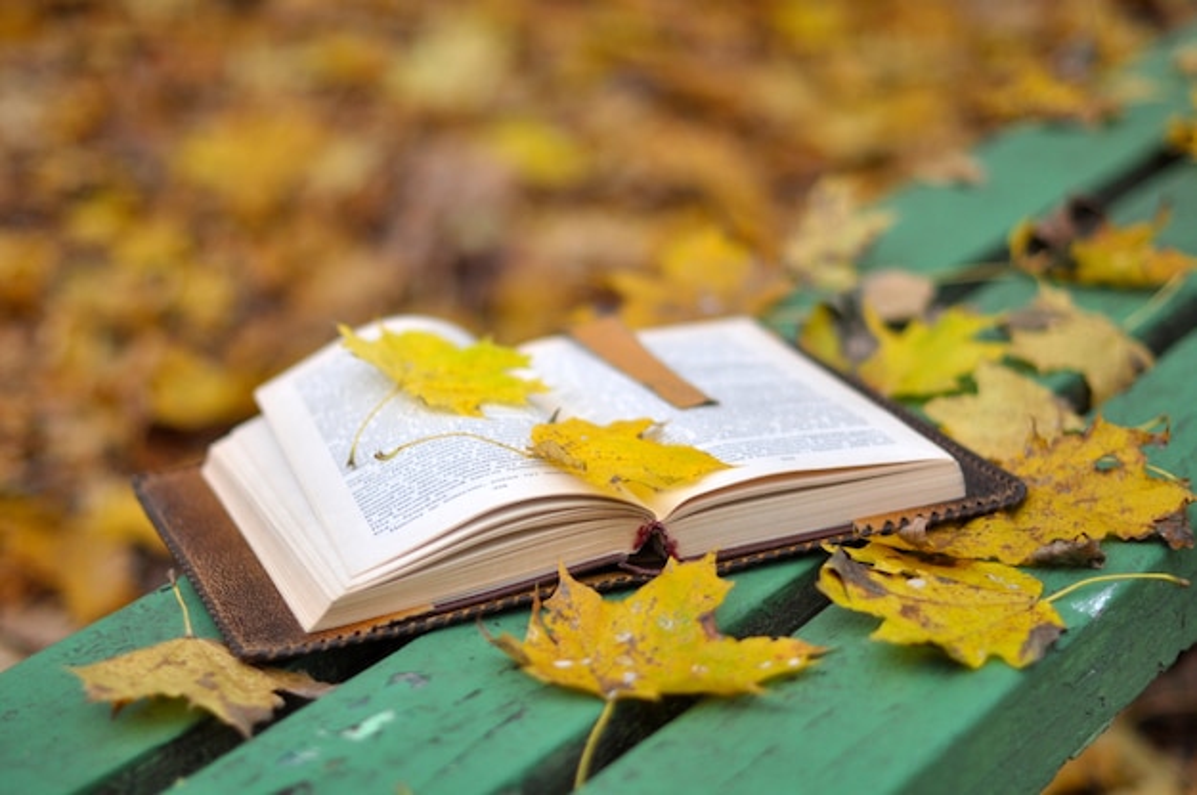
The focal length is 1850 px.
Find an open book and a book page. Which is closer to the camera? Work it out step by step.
Open book: pixel (528, 501), depth ≈ 55.4 cm
Book page: pixel (746, 406), depth ≈ 62.9 cm
Depths: 55.4 < 62.9
Closer to the camera: open book
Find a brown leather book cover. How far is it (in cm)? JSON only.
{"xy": [287, 639], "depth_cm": 54.9}
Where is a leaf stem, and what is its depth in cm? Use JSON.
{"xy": [446, 436], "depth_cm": 58.6}
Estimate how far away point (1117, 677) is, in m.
0.567
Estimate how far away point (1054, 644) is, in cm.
53.9
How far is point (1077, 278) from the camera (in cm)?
77.7
